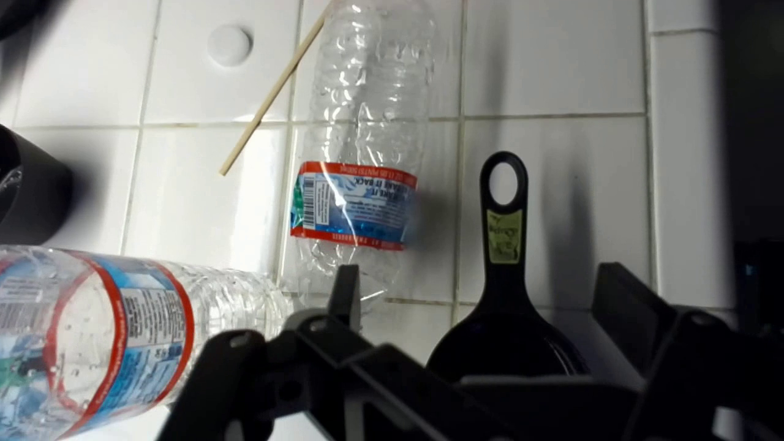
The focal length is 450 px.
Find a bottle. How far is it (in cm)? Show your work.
Pixel: (355, 185)
Endpoints: (304, 142), (421, 162)
Span in the image = sqrt((421 - 304)**2 + (162 - 142)**2) = 119 px
Physical span ~ 6.4 cm
Distance from the camera = focal length * physical span / span in the image = 450 * 6.4 / 119 = 24.2 cm
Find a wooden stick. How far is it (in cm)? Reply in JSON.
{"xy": [290, 69], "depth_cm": 30.5}
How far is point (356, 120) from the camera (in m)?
0.238
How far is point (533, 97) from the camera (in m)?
0.268
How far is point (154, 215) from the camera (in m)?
0.308
